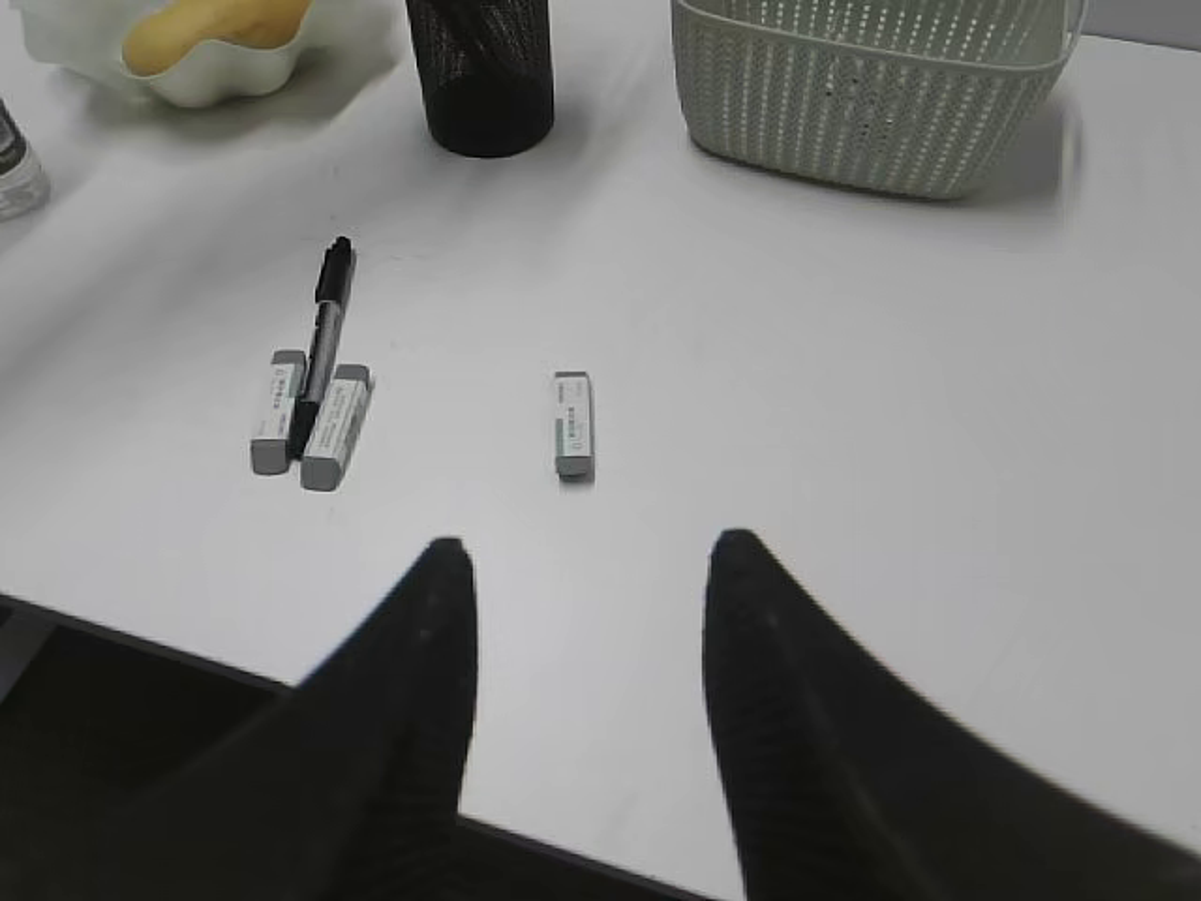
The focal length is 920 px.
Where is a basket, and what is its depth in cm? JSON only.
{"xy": [871, 96], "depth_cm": 43.2}
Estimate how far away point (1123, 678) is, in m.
0.33
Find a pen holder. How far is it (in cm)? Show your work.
Pixel: (486, 76)
Opposite edges: (420, 80), (551, 75)
Size in the image = sqrt((551 - 420)**2 + (80 - 75)**2) = 131 px
Actual size ~ 7.0 cm
Depth = focal length * actual size / size in the image = 920 * 7.0 / 131 = 49.2 cm
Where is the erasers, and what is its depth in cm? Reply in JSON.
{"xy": [276, 412], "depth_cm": 39.0}
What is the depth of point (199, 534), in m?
0.37
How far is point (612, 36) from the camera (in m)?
0.58
